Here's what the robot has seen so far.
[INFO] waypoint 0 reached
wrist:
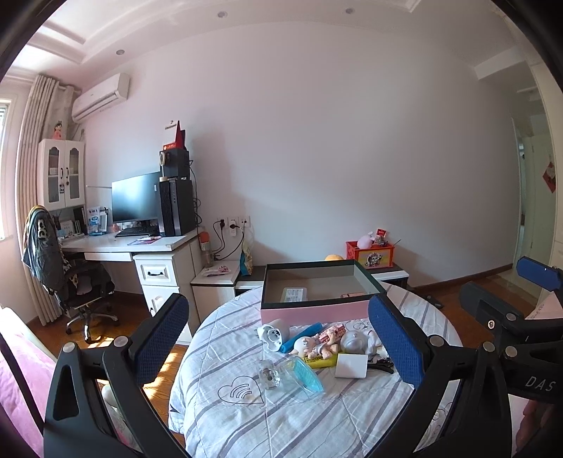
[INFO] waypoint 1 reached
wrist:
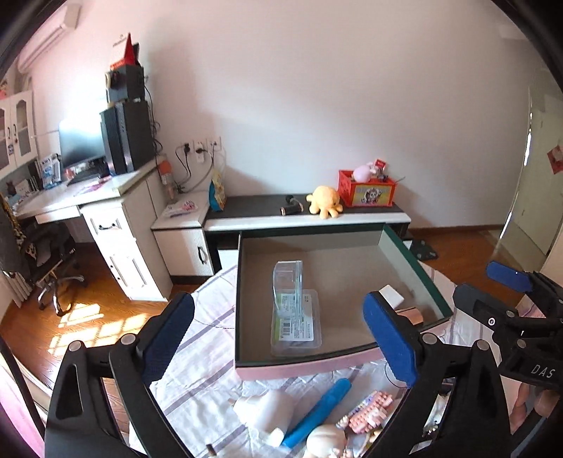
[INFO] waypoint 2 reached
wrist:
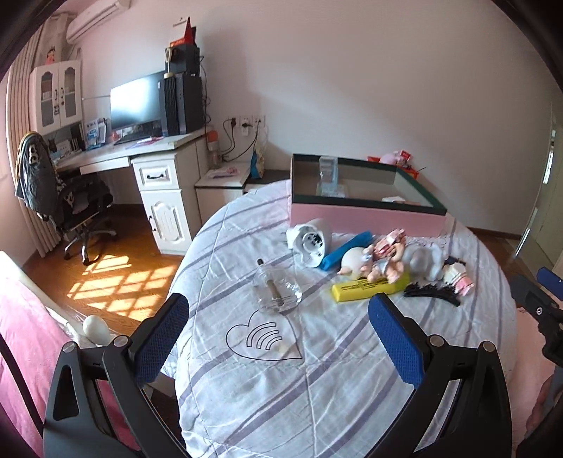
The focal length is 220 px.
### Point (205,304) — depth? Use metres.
0.21m

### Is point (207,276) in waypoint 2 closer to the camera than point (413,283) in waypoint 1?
yep

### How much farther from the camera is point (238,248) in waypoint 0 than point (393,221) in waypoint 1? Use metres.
0.51m

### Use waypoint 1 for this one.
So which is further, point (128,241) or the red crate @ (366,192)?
the red crate @ (366,192)

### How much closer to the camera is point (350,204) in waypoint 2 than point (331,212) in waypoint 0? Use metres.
1.26m

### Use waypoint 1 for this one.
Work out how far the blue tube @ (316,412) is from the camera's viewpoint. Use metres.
0.16m

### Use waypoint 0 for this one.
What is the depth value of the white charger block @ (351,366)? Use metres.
0.27m

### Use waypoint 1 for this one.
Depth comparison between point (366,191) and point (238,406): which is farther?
point (366,191)

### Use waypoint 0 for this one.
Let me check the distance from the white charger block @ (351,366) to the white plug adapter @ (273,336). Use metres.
0.15m

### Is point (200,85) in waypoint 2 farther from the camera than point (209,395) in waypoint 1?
yep

